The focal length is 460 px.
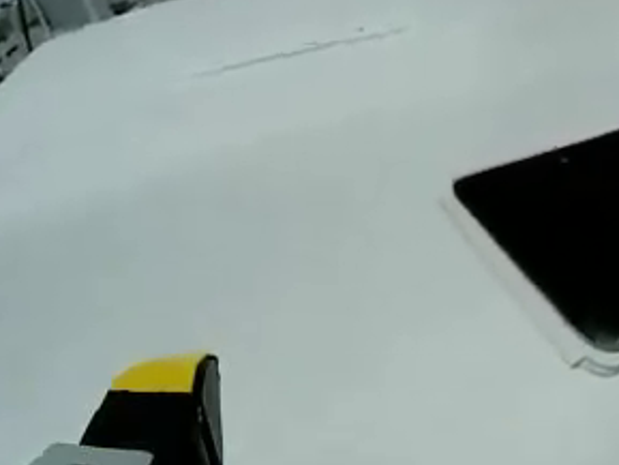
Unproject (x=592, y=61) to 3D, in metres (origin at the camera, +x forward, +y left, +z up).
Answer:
(0.432, -0.325, 0.204)

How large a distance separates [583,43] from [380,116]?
33.2 centimetres

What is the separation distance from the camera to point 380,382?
20.5 centimetres

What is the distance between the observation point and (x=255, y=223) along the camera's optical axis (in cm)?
31.3

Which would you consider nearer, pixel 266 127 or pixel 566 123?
pixel 566 123

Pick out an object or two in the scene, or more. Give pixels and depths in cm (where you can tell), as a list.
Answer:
- round white table (283, 204): 32.4 cm
- dark rectangular mirror (609, 221)

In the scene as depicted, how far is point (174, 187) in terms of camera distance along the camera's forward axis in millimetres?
370

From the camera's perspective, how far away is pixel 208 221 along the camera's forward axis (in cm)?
32.5

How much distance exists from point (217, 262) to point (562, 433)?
21.9 cm

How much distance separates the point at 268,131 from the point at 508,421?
1.054 ft

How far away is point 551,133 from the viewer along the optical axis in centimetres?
32.8

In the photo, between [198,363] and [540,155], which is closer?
[198,363]

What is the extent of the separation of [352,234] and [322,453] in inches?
5.59

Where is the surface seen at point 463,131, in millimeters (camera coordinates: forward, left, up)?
(354, -127, 84)

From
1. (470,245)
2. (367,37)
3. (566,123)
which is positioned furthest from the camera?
(367,37)

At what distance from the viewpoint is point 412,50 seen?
1.715 feet

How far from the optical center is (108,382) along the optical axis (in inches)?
9.23

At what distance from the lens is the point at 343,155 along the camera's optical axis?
0.359m
